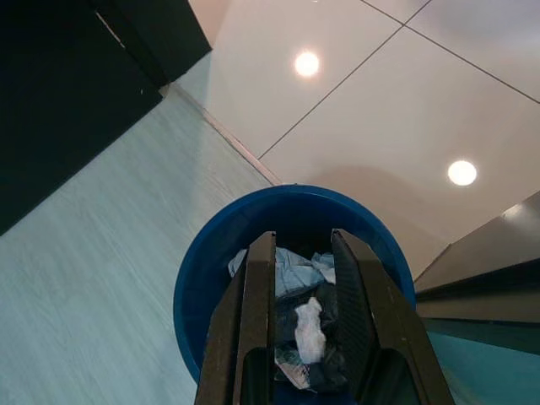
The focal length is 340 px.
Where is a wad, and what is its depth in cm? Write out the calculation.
Pixel: (308, 328)
Opposite edges: (304, 304), (314, 363)
Span in the image = sqrt((314 - 304)^2 + (363 - 304)^2) = 60 px
Real span: about 7.3 cm
Distance = focal length * real span / span in the image = 340 * 7.3 / 60 = 41.4 cm
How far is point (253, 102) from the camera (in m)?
0.854
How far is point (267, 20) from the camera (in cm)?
91.1
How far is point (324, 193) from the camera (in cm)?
42.8
